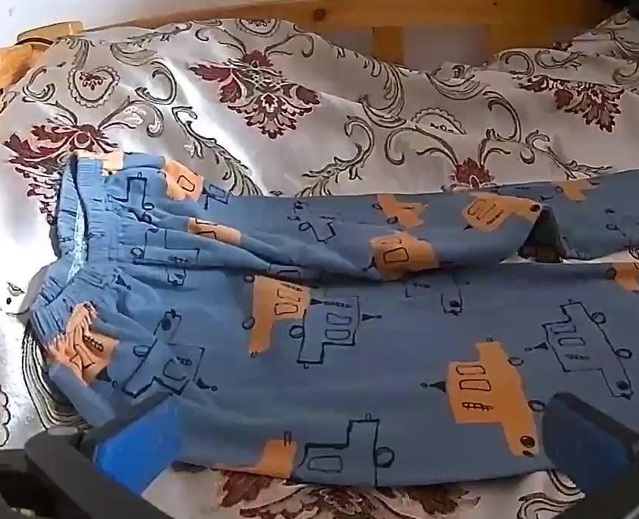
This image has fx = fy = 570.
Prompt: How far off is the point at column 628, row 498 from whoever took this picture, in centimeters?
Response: 6.6

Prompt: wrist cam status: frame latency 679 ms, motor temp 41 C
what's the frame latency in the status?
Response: 679 ms

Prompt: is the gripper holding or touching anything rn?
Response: It doesn't look like it's gripping anything; the jaws are open over the fabric, though I can't rule out light contact.

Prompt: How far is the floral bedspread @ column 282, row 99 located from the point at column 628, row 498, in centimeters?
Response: 56.6

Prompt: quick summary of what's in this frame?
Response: Blue elastic-waist pants with orange and black-outlined airplane-like prints are laid out on a shiny floral-patterned cloth, with wood behind and two dark gripper jaws with blue pads at the bottom.

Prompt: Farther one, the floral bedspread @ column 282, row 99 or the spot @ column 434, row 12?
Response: spot @ column 434, row 12

